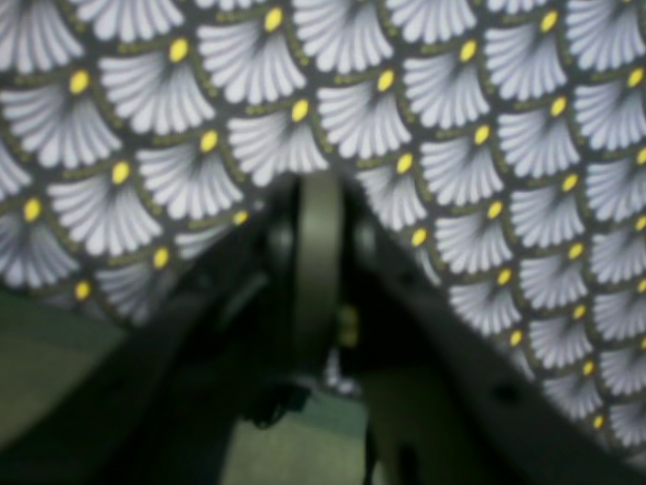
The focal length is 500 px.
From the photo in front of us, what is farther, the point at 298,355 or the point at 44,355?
the point at 44,355

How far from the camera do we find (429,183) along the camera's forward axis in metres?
0.167

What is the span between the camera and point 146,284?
6.18 inches

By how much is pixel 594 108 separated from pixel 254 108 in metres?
0.115

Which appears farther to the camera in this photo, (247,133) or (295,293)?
(247,133)

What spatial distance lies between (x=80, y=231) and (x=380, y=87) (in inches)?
4.00

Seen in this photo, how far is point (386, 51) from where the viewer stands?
152 millimetres

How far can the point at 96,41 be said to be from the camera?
0.134 metres

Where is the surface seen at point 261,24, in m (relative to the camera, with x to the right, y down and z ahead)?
(-0.018, -0.063, 0.142)

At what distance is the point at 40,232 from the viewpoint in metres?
0.145

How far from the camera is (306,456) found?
108.9cm

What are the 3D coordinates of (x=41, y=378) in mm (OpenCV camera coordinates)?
(-588, 284, 1021)

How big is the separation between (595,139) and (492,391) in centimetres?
14.2

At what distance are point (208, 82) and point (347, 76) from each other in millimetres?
42

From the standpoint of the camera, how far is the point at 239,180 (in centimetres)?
15.4

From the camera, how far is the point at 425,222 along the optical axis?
0.561 ft

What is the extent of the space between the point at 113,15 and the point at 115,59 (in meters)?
0.011

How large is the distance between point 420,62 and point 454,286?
0.079 metres

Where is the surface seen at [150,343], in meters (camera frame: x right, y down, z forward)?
(-0.025, 0.015, 0.072)

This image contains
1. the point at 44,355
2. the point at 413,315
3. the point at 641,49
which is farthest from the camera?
the point at 44,355

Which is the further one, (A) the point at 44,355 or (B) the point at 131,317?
(A) the point at 44,355

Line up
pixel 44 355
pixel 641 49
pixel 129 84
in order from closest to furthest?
1. pixel 129 84
2. pixel 641 49
3. pixel 44 355
